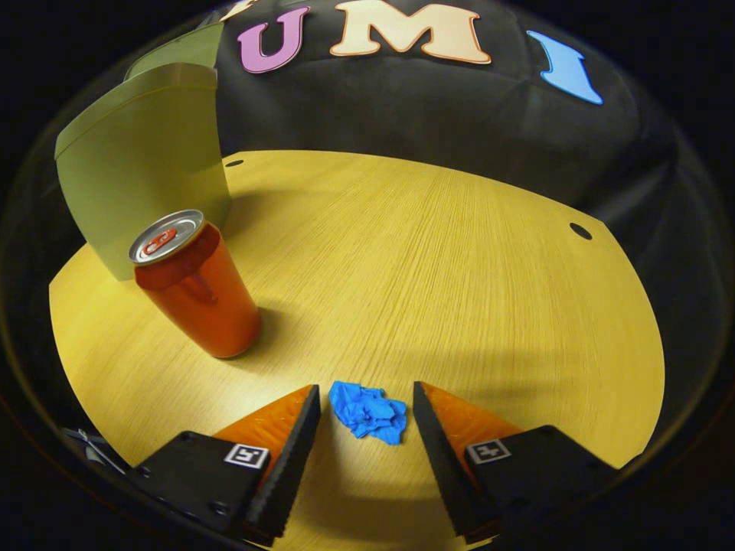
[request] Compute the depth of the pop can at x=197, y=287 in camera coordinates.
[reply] 11.7 centimetres.
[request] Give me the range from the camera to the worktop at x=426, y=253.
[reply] 28.0 centimetres.
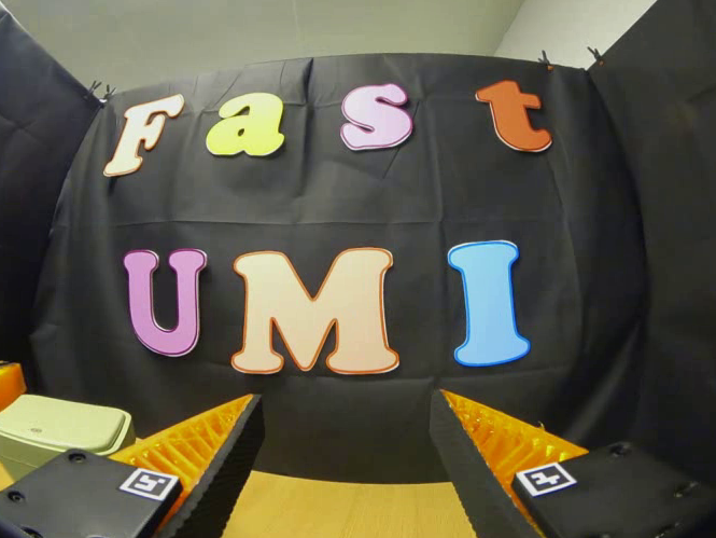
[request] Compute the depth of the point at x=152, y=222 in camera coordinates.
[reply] 78.8 centimetres.
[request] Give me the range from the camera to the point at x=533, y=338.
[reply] 67.0 centimetres.
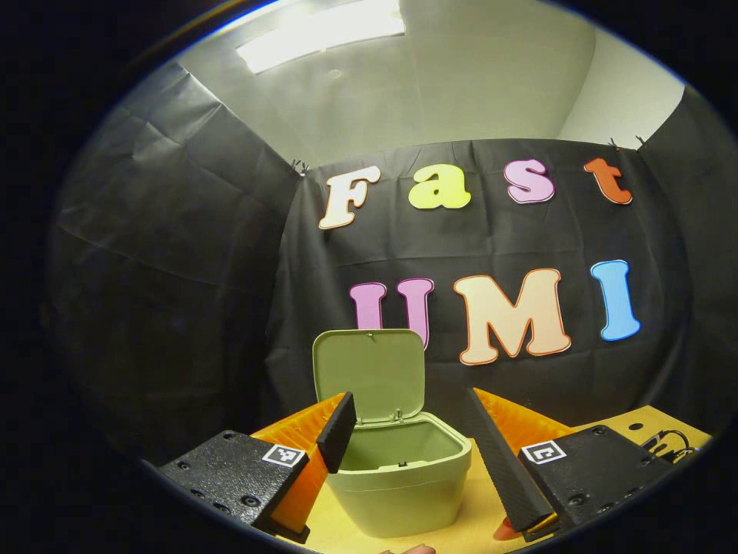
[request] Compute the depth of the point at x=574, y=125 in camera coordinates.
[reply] 116.1 centimetres.
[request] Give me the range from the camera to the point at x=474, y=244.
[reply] 70.4 centimetres.
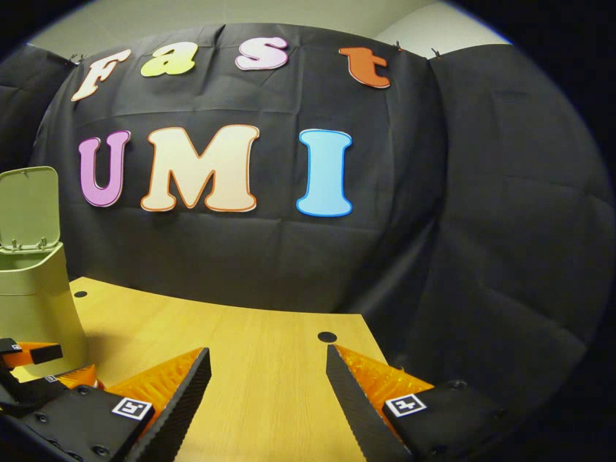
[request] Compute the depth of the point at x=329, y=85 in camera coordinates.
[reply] 65.9 centimetres.
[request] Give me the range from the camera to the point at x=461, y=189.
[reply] 68.0 centimetres.
